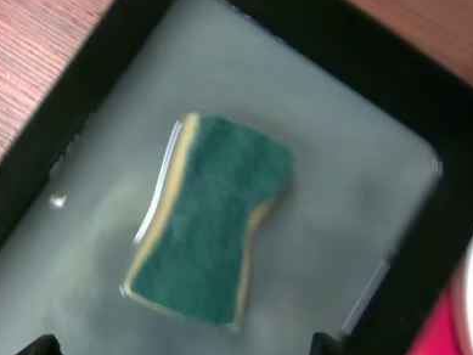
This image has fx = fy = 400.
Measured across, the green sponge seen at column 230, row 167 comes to 45 mm.
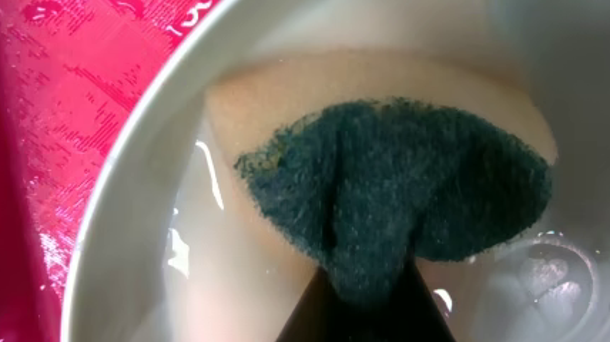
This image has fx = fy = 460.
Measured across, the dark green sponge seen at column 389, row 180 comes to 45 mm.
